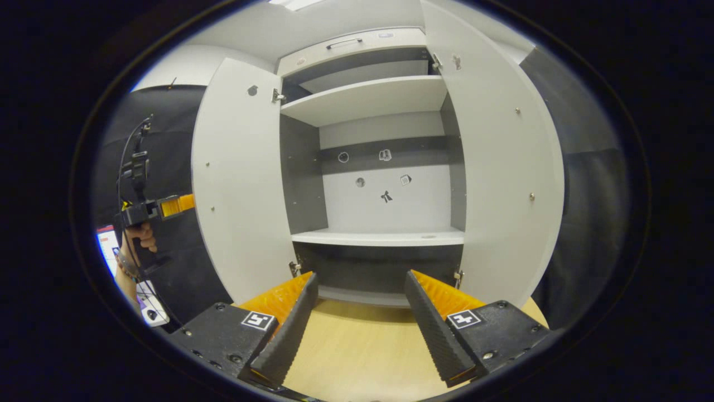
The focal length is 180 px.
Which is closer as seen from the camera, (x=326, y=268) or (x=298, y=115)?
(x=298, y=115)

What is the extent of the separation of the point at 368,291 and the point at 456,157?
0.52m

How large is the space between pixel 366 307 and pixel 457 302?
1.768 ft

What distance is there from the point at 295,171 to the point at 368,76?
1.412ft

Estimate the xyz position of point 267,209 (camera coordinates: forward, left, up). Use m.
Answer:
(0.399, 0.222, -0.012)

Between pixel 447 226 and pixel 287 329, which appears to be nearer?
pixel 287 329

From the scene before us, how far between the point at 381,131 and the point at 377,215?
0.32 metres

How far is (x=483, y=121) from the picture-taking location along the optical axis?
0.595 feet

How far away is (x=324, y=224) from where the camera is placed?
64.7 centimetres

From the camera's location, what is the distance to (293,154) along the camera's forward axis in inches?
19.06

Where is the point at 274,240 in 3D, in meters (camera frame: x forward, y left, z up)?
(0.415, 0.215, -0.101)

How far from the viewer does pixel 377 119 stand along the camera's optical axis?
1.763 feet

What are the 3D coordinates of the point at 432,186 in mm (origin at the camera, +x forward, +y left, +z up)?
(538, -236, 70)

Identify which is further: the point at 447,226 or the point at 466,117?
the point at 447,226

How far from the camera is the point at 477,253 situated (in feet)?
0.82

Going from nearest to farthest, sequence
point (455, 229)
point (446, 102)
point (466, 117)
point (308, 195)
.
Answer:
point (466, 117) → point (446, 102) → point (455, 229) → point (308, 195)

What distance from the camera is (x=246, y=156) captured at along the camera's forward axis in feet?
1.10

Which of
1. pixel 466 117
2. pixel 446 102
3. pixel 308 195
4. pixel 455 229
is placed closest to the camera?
pixel 466 117

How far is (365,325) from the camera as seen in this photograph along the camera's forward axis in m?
0.42

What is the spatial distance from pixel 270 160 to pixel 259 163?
0.04 meters

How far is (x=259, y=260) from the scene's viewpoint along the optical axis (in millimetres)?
363

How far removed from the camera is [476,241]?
25.8 centimetres

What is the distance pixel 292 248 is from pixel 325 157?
37.5 centimetres
